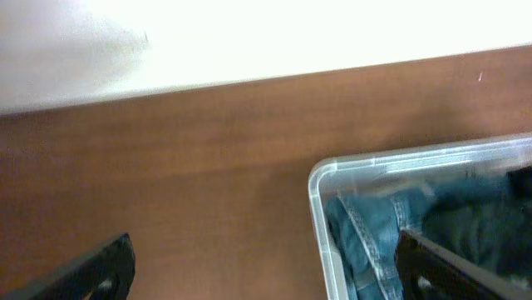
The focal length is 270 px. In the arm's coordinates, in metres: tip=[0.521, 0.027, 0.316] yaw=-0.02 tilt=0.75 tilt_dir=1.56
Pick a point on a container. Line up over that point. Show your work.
Container: pixel (344, 174)
Spot straight below the gripper: (267, 234)
Offset right in the image ≈ 0.090 m
Offset up in the image ≈ 0.069 m
Image right, in the arm's axes = (cos(yaw), sin(yaw)) = (cos(-0.02), sin(-0.02)) = (1.000, -0.020)
Image up, in the arm's axes = (-sin(yaw), cos(yaw)) = (0.020, 1.000)
Move = offset right · image right + offset up · image up = 0.090 · (1.000, -0.020) + 0.069 · (0.020, 1.000) = (0.091, 0.067) m
Goal = tip + move = (0.521, 0.027) + (0.091, 0.067) = (0.612, 0.094) m
Length of the move = √(0.091² + 0.067²) = 0.113 m
Lined up before the move (within 0.02 m)? 0.113 ≥ 0.02, so no
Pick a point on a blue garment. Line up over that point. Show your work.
Blue garment: pixel (368, 217)
Spot straight below the gripper: (267, 234)
Offset right in the image ≈ 0.118 m
Offset up in the image ≈ 0.020 m
Image right, in the arm's axes = (cos(yaw), sin(yaw)) = (cos(-0.02), sin(-0.02)) = (1.000, -0.020)
Image up, in the arm's axes = (-sin(yaw), cos(yaw)) = (0.020, 1.000)
Move = offset right · image right + offset up · image up = 0.118 · (1.000, -0.020) + 0.020 · (0.020, 1.000) = (0.118, 0.018) m
Goal = tip + move = (0.521, 0.027) + (0.118, 0.018) = (0.639, 0.045) m
Length of the move = √(0.118² + 0.018²) = 0.119 m
Lined up before the move (within 0.02 m)? 0.119 ≥ 0.02, so no
